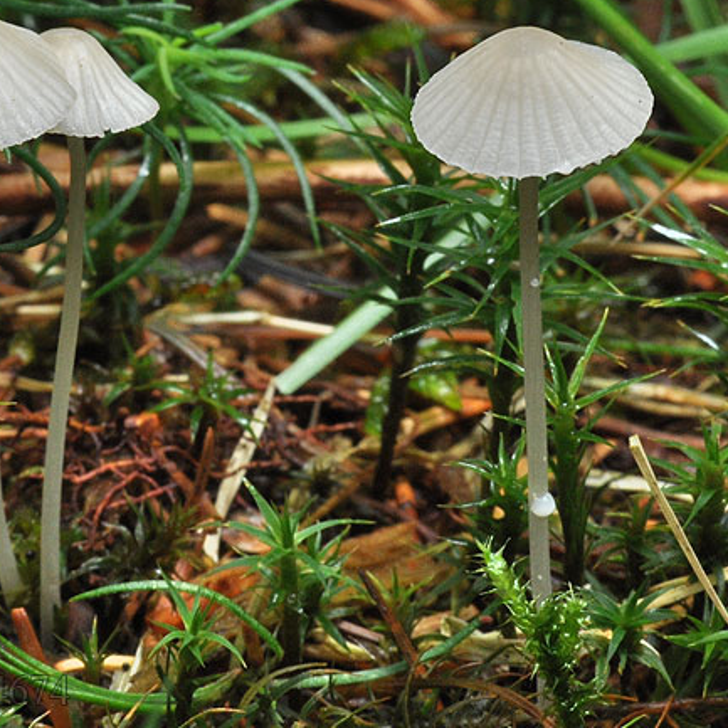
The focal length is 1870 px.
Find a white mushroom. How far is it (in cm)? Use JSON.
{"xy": [79, 123], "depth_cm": 12.7}
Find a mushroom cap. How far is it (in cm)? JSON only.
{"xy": [532, 106], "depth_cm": 11.9}
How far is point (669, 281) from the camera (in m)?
0.18
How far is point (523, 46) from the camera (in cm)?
12.1
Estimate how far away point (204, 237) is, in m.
0.18
